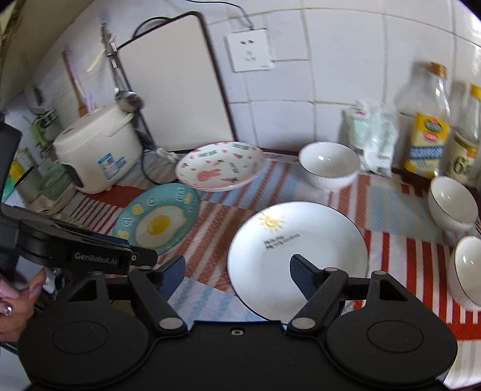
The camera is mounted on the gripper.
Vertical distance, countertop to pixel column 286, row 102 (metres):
0.122
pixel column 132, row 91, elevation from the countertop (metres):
0.219
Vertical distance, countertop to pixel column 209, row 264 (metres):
0.000
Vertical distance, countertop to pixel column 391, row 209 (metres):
0.000
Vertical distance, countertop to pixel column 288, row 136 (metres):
0.035
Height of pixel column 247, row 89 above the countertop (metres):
0.156
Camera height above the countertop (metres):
0.301
